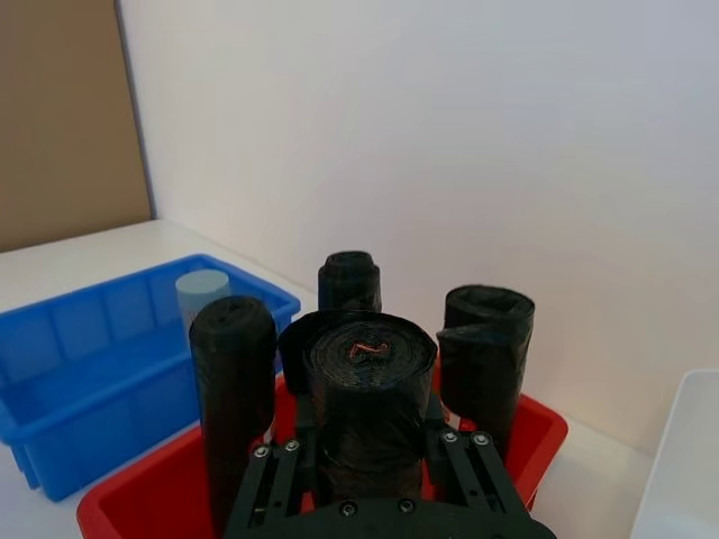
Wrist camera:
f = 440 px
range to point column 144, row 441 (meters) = 0.335
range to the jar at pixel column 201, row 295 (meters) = 0.404
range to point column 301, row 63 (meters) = 0.473
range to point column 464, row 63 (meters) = 0.356
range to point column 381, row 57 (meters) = 0.407
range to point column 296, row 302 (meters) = 0.417
